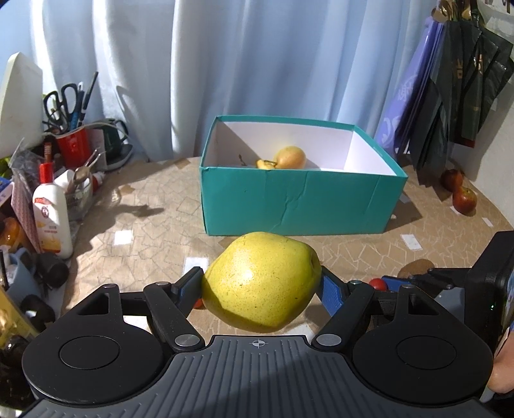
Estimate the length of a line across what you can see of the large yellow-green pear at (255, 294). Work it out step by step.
True size ≈ 5.4 cm
Endpoints: (243, 330), (276, 234)
Size in the image = √((276 − 243)² + (330 − 234)²) = 102 px
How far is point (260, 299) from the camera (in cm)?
10.9
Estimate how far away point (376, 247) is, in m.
0.34
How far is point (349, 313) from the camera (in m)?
0.07
